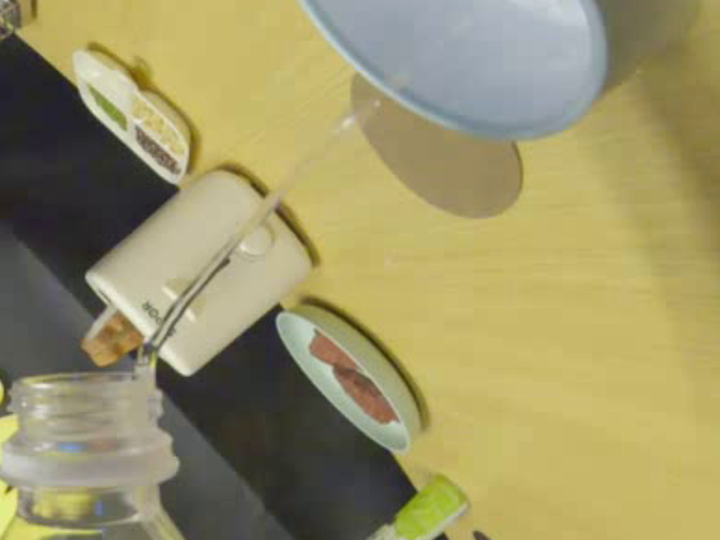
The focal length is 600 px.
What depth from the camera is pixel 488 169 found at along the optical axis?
310 millimetres

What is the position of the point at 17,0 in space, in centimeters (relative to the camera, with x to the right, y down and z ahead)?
(-29.0, -33.2, 47.5)

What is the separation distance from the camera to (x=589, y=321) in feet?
1.071

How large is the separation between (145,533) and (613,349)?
30.1 cm

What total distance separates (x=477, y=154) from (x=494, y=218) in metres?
0.048

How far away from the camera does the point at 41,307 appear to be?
685mm

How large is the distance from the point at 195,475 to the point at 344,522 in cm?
24.3

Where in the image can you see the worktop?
(681, 457)

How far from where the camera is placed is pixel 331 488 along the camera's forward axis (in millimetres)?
807

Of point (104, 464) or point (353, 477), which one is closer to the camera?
point (104, 464)

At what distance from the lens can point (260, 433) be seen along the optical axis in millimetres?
771

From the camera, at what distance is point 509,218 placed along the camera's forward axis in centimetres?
32.8

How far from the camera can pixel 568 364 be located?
378 millimetres

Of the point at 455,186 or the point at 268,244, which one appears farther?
the point at 268,244

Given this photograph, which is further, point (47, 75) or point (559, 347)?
point (47, 75)

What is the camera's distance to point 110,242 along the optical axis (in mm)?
716

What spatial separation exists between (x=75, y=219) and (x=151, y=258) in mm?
326

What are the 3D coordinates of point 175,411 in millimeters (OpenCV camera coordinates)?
(-238, 211, 732)
